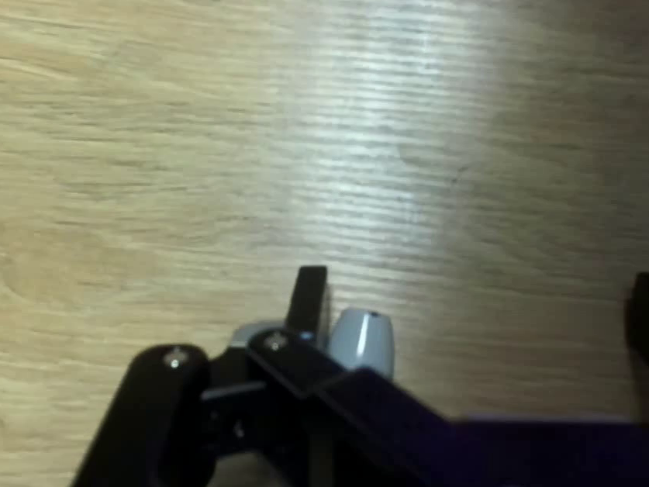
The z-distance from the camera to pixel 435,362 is 6 in.
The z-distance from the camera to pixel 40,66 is 7 in.
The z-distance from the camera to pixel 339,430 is 4 in.
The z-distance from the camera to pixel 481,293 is 6 in.
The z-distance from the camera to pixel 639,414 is 6 in.
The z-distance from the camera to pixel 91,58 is 7 in.
